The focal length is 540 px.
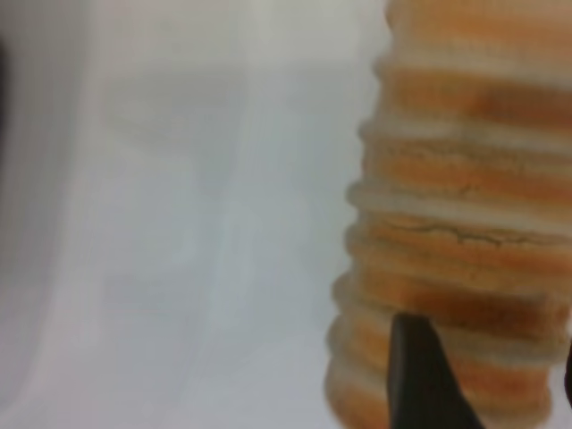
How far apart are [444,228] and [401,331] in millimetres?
37

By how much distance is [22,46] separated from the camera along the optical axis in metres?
0.231

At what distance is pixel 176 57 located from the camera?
211mm

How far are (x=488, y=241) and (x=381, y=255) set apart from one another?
0.027m

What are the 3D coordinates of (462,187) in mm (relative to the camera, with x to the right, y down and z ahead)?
(46, -8, 139)

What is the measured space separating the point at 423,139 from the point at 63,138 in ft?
0.495

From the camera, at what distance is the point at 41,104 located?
22.9cm

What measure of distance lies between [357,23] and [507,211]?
3.56 inches

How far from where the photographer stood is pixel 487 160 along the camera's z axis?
0.139m

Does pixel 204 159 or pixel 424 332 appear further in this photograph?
pixel 204 159

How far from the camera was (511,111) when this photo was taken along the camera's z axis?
0.459ft

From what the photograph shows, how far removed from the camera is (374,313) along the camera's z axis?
0.148 meters

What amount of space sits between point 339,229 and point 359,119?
3.9 cm

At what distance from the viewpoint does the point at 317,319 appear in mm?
195

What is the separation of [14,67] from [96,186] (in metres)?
0.064

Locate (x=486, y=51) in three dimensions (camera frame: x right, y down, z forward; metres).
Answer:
(0.053, -0.044, 0.142)

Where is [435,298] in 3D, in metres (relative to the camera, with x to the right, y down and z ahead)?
(0.039, 0.020, 0.139)

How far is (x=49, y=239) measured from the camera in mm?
228

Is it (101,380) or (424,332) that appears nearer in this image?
(424,332)

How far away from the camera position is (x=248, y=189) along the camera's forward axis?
0.202 metres

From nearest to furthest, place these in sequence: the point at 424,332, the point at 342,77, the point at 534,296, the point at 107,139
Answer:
the point at 424,332, the point at 534,296, the point at 342,77, the point at 107,139

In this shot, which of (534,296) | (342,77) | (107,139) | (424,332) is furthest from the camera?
(107,139)

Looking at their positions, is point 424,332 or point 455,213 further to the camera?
point 455,213
